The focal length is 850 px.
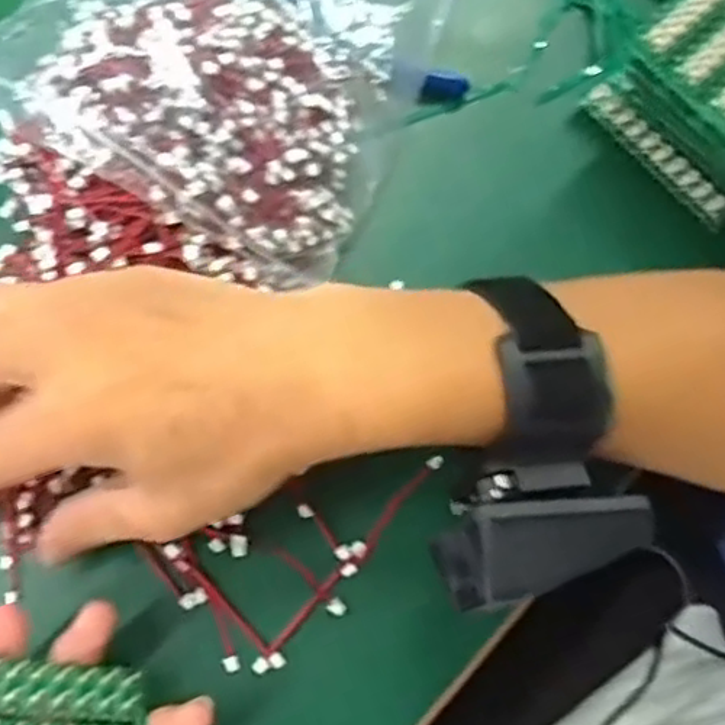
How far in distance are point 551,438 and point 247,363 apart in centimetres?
9.6

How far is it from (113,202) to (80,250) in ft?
0.07

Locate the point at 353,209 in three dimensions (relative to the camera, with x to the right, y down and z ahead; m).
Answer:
(-0.004, -0.063, 0.348)

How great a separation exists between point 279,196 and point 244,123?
30 mm

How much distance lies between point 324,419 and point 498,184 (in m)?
0.18

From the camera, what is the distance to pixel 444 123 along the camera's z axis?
38.1 cm

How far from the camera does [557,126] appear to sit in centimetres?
38.6

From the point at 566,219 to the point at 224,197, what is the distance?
0.16m

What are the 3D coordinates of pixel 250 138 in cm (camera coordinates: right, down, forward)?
(-4.3, -8.6, 31.8)

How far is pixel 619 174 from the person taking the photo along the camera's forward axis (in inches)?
15.00

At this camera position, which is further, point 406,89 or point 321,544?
point 406,89

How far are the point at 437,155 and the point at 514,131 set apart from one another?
0.04m

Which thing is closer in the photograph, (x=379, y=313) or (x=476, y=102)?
(x=379, y=313)

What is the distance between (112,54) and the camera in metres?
0.29

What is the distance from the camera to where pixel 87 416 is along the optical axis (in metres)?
0.23

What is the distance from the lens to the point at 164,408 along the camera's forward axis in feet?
0.78

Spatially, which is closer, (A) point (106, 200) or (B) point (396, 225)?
(A) point (106, 200)

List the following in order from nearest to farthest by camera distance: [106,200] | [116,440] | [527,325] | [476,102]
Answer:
[116,440]
[527,325]
[106,200]
[476,102]

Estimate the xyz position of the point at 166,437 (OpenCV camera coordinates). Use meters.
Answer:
(-0.057, 0.021, 0.241)

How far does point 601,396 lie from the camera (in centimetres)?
27.0

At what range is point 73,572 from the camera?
305 mm

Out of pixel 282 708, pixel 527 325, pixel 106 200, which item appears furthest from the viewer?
pixel 282 708

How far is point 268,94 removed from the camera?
32.1 centimetres
